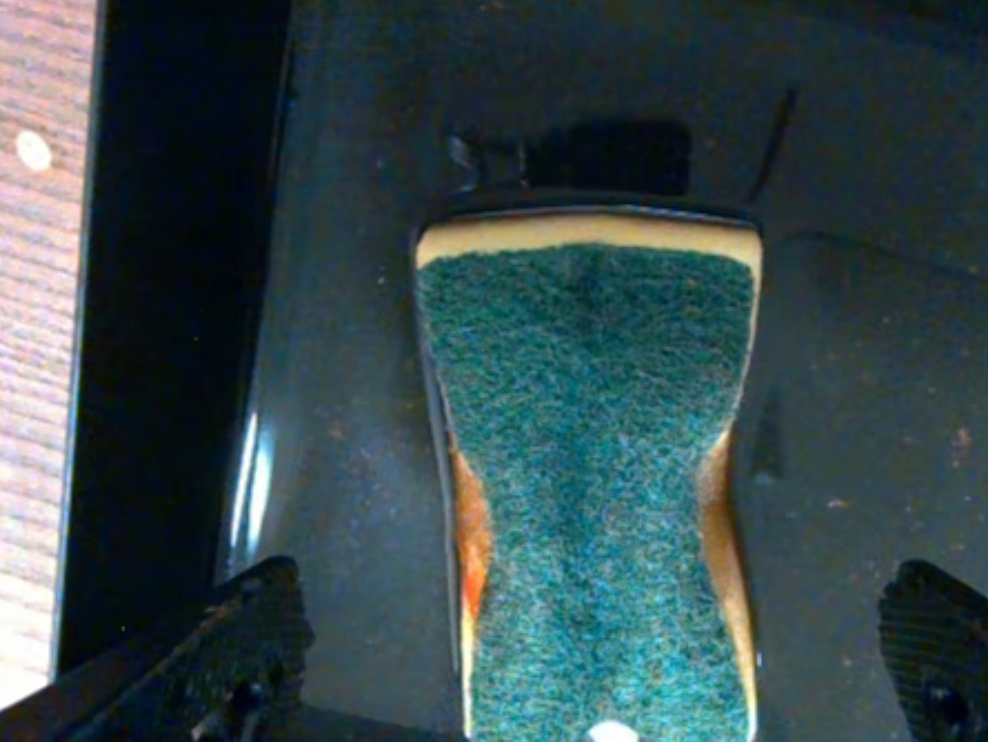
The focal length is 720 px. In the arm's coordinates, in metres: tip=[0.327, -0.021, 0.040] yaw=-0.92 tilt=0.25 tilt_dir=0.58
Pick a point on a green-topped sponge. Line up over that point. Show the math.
Green-topped sponge: at (587, 307)
Where the gripper would land: (588, 536)
Offset right in the image: about -0.001 m
Offset up in the image: about 0.036 m
Image right, in the arm's axes = (cos(yaw), sin(yaw)) = (cos(-0.92), sin(-0.92)) = (0.606, -0.796)
Image up, in the arm's axes = (-sin(yaw), cos(yaw)) = (0.796, 0.606)
Move = offset right * image right + offset up * image up = -0.001 * (0.606, -0.796) + 0.036 * (0.796, 0.606) = (0.028, 0.023) m
Target = tip + move = (0.327, -0.021) + (0.028, 0.023) = (0.355, 0.002) m
Length of the move = sqrt(0.028^2 + 0.023^2) = 0.036 m
Lined up already (within 0.02 m)? 0.036 >= 0.02, so no
